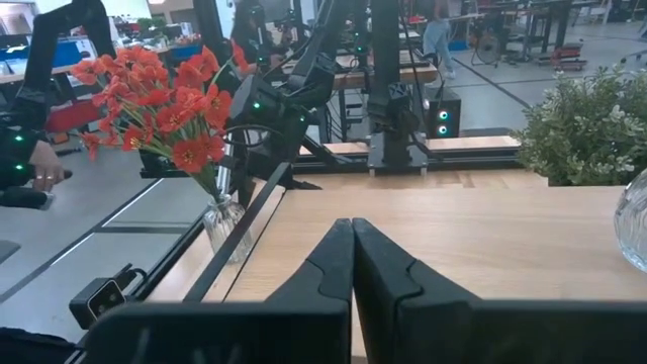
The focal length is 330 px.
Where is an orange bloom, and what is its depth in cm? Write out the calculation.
Location: (189, 153)
Edge pixels: (173, 156), (206, 156)
Span in pixels = 206 − 173 = 33 px
Real span ≈ 3.3 cm
Depth = focal length × real span / span in pixels = 330 × 3.3 / 33 = 33.0 cm
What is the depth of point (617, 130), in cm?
36.1
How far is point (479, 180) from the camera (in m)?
0.623
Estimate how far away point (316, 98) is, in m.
0.540
